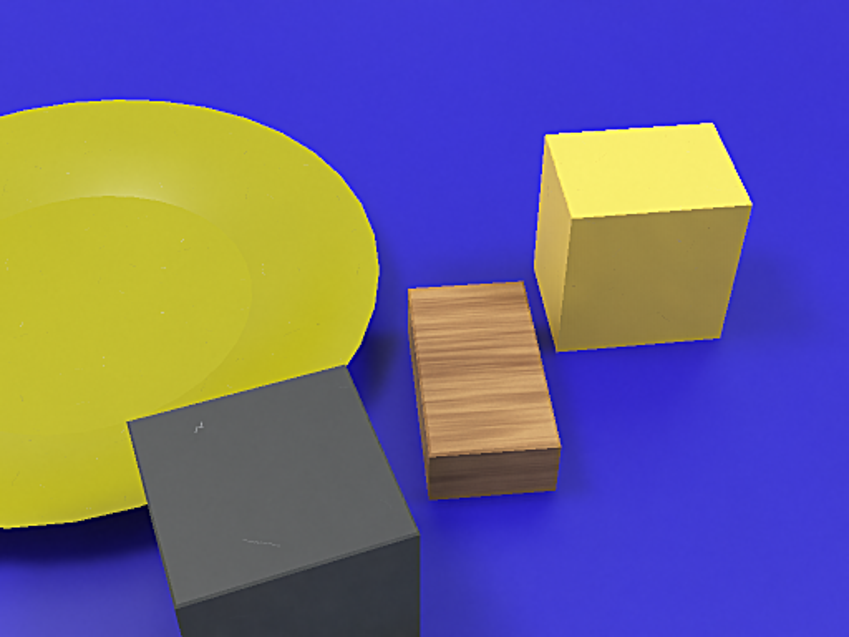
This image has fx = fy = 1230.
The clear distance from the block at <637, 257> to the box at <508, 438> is 10 millimetres.
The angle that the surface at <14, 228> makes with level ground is 0 degrees.
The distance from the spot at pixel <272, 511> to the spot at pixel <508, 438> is 88 millimetres.
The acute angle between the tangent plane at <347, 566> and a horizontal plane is 89 degrees.
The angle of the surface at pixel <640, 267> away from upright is 0 degrees.
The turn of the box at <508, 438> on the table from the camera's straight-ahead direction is 6 degrees.
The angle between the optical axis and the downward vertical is 45 degrees.
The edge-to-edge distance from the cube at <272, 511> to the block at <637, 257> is 88 millimetres.
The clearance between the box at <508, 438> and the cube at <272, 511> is 20 millimetres.
